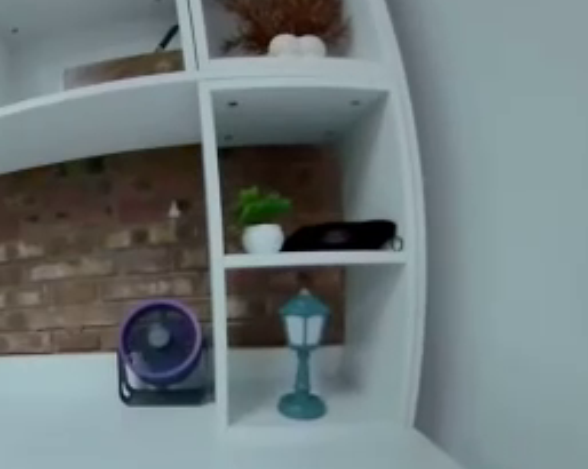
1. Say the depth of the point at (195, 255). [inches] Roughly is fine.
I'd estimate 30 inches.
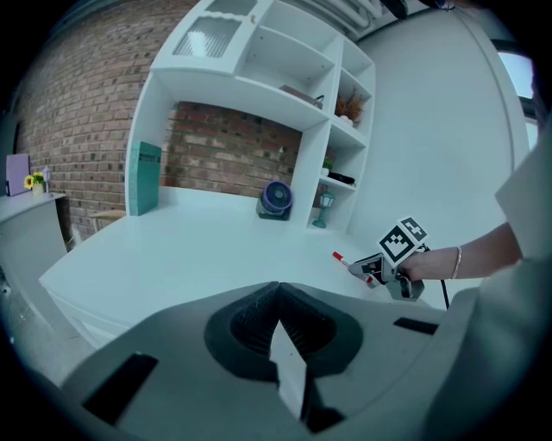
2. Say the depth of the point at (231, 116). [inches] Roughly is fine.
I'd estimate 22 inches.
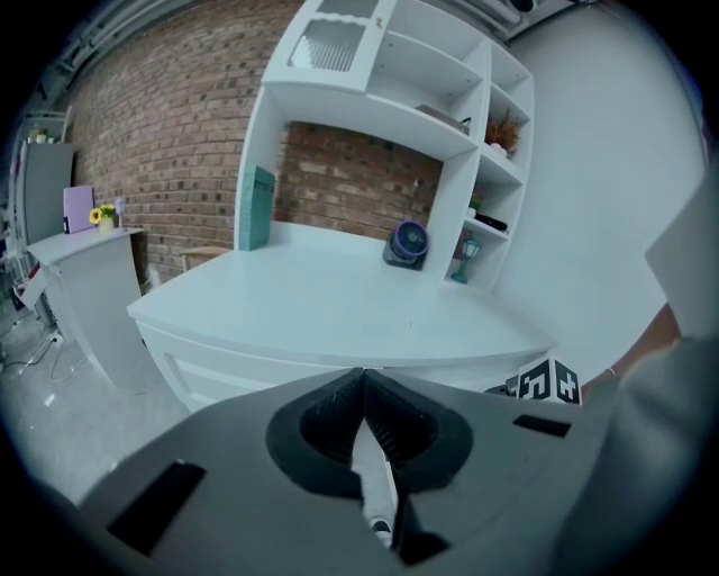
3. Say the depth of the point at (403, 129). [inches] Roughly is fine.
I'd estimate 18 inches.
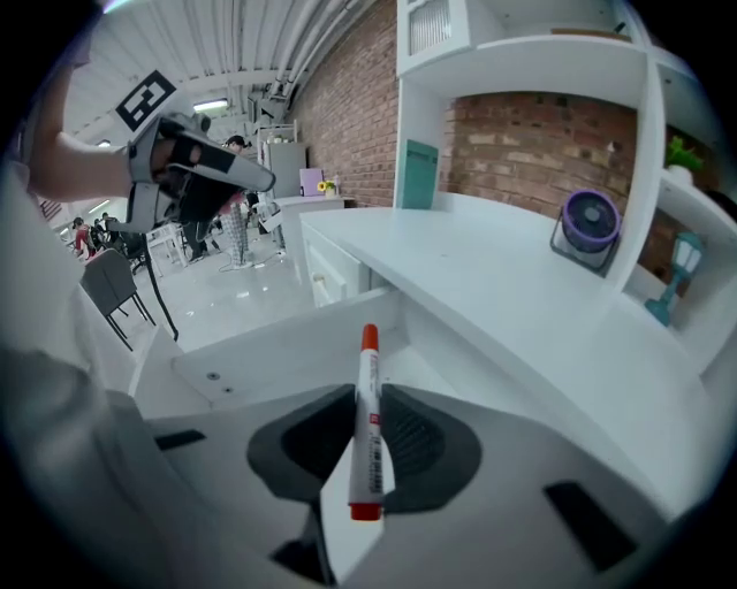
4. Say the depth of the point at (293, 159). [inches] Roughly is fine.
I'd estimate 73 inches.
